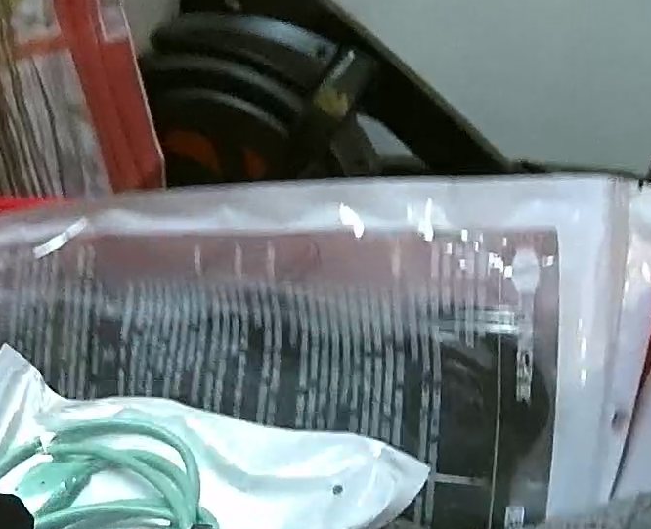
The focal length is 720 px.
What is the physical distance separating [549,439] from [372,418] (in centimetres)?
6.0

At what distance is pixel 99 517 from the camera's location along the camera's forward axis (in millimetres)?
159

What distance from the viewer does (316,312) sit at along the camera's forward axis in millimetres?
246

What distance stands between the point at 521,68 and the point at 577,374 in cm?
92.1

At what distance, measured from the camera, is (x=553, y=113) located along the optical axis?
3.522 ft

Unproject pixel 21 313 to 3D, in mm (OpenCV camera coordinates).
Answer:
(-118, 17, 267)

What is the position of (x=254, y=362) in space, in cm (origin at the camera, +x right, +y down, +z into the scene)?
(-2.4, 3.4, 25.0)

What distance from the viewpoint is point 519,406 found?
0.230m

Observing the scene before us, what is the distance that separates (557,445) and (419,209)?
89 mm

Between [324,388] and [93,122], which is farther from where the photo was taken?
[93,122]

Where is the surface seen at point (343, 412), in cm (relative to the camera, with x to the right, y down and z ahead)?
(0.6, 4.9, 24.2)

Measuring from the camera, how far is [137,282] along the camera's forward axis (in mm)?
261

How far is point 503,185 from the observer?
22.6 cm

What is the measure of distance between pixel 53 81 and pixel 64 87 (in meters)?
0.017

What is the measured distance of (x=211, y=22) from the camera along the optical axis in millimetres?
821

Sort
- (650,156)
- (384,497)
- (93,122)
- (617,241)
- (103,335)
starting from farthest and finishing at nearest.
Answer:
1. (650,156)
2. (93,122)
3. (103,335)
4. (617,241)
5. (384,497)

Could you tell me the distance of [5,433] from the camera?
18.7 cm

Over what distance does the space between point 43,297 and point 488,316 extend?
164 mm

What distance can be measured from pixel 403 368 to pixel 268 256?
0.059 metres

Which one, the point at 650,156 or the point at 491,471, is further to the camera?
the point at 650,156

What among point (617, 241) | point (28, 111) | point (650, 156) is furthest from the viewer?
point (650, 156)

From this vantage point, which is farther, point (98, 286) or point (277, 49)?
point (277, 49)

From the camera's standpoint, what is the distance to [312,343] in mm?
246
